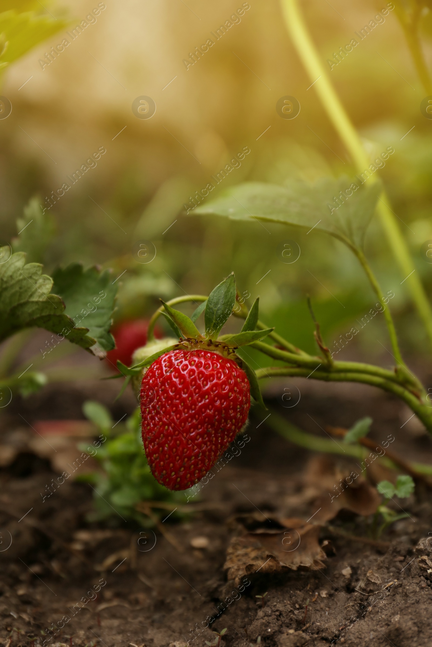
The strawberry calyx at x=204, y=340 less wide than 20 millimeters? Return a boolean.

false

The small green sprout at x=388, y=494: how wide? Tell me briefly.

Around 11 millimeters across.

What is the true 3D distance from the green stalk at x=335, y=366 to the ripe strawberry fruit at x=195, y=387? Tell me briefly.

About 36 millimeters.

Which object is physically larger, the ripe strawberry fruit at x=195, y=387 or the small green sprout at x=388, y=494? Tell me briefly.

Larger one: the ripe strawberry fruit.

